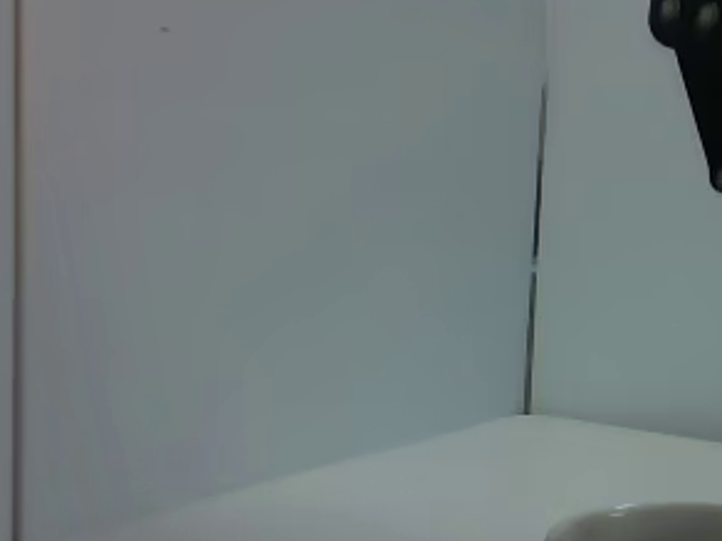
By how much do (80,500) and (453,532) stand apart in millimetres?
161

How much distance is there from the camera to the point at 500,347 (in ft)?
3.01

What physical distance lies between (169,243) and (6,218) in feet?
0.30

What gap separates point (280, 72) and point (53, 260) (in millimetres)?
160

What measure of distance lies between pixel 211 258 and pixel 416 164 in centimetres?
16.8

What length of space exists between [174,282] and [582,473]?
0.818 ft

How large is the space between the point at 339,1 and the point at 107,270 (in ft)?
0.64

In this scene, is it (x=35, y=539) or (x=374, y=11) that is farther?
(x=374, y=11)

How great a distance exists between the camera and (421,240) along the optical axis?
83.4 centimetres

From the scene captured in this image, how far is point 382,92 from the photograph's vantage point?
0.79 metres

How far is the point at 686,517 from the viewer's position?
0.34 meters

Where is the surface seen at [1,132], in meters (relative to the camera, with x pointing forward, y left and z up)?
(0.594, 0.136, 0.052)

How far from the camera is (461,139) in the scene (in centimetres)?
85.5

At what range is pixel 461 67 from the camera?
0.85 m

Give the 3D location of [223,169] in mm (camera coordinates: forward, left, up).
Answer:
(698, 62, 46)

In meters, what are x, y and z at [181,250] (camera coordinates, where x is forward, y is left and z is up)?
(0.680, 0.079, 0.009)

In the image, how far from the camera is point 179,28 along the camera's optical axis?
26.23 inches

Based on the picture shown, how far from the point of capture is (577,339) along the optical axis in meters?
0.93

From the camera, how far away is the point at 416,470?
78.6 centimetres

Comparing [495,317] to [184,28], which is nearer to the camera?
[184,28]
